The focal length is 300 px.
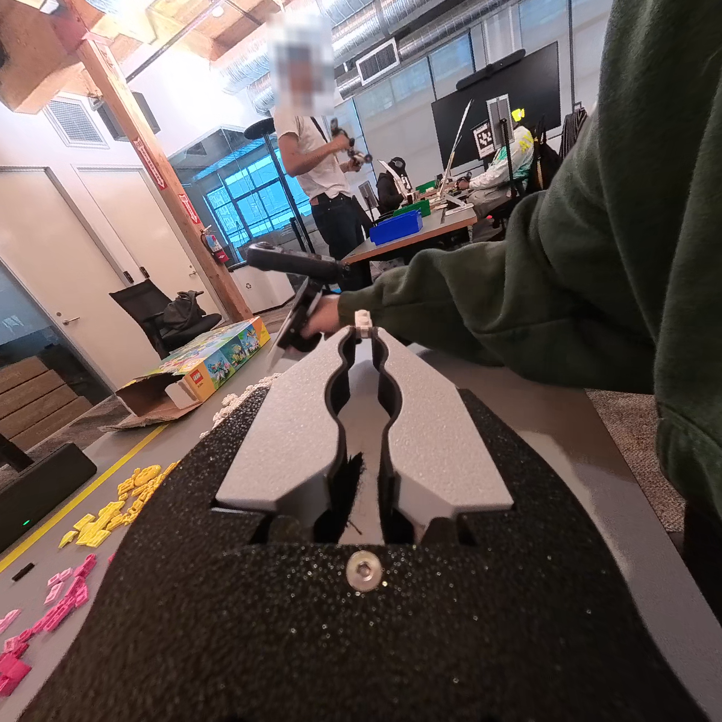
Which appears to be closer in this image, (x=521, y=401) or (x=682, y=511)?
(x=521, y=401)

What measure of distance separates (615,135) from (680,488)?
0.184 metres

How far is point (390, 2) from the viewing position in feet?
12.176

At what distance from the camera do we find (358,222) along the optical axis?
2134 millimetres

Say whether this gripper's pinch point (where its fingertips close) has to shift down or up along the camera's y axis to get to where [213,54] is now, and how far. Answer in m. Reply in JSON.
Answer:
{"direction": "up", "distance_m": 4.088}

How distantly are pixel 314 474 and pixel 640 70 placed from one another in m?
0.217

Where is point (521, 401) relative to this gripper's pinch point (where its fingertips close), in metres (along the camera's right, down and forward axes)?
(0.146, 0.052, 0.125)

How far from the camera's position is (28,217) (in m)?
3.114

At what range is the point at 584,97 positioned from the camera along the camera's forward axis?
4388 mm

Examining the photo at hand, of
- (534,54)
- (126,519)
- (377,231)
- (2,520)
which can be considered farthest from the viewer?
(534,54)

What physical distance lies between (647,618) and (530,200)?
298 millimetres

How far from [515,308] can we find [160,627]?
28.6 centimetres

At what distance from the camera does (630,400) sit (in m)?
1.057

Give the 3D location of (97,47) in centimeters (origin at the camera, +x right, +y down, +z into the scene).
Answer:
(-230.8, -275.0, 265.5)

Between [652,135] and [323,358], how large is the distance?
18.1 centimetres

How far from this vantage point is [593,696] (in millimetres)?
38

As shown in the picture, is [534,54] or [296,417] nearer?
[296,417]

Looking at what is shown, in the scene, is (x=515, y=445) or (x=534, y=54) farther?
(x=534, y=54)

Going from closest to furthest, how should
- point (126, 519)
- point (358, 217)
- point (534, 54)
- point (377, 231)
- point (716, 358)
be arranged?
point (716, 358)
point (126, 519)
point (377, 231)
point (358, 217)
point (534, 54)

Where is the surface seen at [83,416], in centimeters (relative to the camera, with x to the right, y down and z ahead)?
(-293.6, 59.0, 320.3)

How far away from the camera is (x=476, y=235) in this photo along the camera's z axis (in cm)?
337.6

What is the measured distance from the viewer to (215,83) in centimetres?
403.5

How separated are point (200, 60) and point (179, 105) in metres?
0.606

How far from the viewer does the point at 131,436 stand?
522 millimetres

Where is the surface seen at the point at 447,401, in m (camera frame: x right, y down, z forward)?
(0.026, 0.012, 0.091)

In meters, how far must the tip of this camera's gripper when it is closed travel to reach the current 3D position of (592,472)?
0.183

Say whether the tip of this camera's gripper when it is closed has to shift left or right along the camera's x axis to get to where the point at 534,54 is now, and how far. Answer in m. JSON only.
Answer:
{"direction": "right", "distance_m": 2.267}
